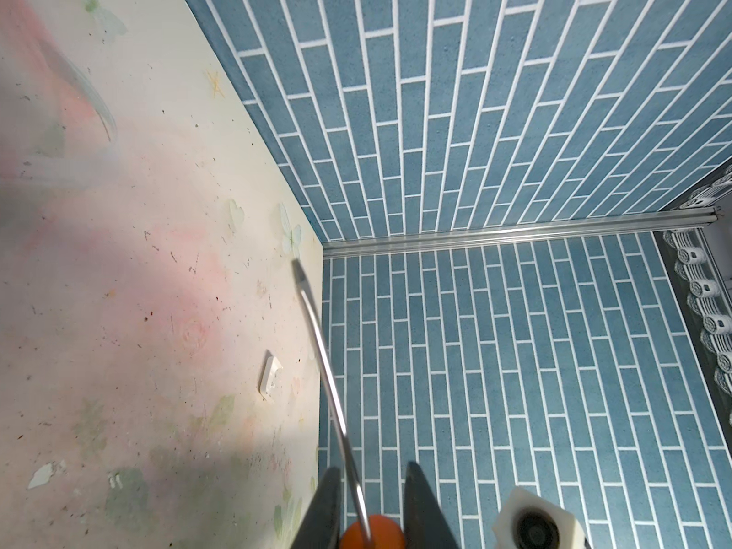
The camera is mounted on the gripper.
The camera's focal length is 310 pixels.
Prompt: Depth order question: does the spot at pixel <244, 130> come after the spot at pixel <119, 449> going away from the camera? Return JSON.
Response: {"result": true}

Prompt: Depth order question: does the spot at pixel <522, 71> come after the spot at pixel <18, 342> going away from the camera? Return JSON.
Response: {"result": true}

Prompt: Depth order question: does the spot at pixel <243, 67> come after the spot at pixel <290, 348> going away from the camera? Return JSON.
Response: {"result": false}

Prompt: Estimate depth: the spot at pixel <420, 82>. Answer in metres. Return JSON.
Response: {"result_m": 0.448}

